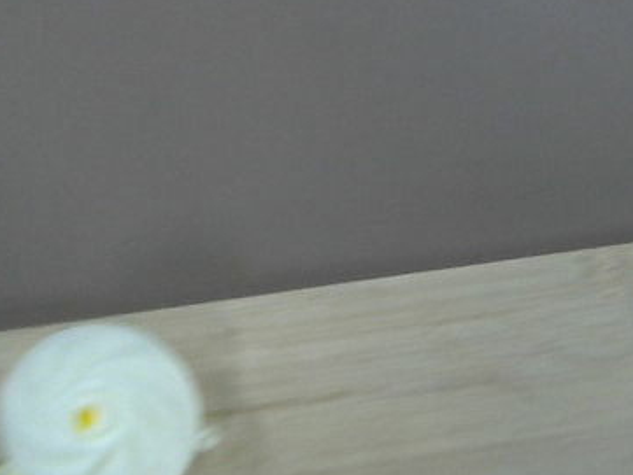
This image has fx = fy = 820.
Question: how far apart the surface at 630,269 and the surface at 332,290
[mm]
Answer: 102 mm

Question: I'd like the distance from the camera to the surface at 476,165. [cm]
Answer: 31.4 cm

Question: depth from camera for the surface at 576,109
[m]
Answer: 0.319 m

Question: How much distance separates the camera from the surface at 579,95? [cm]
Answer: 32.0 cm

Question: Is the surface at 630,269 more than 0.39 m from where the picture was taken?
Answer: No

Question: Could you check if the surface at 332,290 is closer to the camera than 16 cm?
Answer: No

